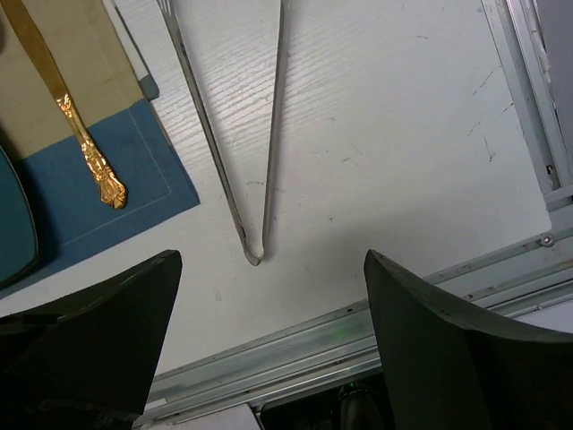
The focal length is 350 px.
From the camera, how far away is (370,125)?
0.305 metres

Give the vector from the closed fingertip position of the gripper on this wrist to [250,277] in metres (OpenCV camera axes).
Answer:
(-0.029, 0.038, 0.188)

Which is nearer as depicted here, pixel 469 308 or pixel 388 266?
pixel 469 308

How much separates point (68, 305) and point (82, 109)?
29.0 cm

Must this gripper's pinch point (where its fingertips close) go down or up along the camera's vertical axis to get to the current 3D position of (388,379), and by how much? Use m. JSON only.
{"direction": "down", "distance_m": 0.038}

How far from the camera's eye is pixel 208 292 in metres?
0.343

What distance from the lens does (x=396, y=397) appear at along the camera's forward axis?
0.110 meters

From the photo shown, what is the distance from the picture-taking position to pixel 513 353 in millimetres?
53

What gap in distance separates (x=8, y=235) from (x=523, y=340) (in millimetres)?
403

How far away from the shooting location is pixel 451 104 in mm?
297

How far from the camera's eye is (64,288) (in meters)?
0.352

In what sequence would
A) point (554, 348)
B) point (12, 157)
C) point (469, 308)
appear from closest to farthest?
point (554, 348)
point (469, 308)
point (12, 157)

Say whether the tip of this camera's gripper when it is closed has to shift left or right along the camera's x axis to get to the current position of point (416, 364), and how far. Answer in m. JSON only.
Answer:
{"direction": "right", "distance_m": 0.041}

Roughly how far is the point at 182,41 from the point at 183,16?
0.020m

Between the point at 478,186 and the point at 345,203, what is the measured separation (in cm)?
11.8

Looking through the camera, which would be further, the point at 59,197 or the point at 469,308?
the point at 59,197

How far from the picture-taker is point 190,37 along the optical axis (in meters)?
0.300

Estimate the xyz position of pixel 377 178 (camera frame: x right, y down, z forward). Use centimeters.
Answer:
(8.1, -3.7, 31.3)

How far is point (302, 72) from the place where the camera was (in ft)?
0.985

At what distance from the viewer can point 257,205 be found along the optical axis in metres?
0.324

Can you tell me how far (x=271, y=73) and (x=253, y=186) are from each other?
0.328 ft

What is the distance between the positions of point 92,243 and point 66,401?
30.2 cm

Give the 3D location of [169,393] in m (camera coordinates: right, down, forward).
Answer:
(-0.124, 0.184, 0.368)

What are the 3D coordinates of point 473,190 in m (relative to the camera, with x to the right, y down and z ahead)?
(0.166, -0.027, 0.309)

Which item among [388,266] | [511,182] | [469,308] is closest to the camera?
[469,308]

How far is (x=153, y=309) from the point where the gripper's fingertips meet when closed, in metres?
0.051

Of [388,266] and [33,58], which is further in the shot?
[33,58]
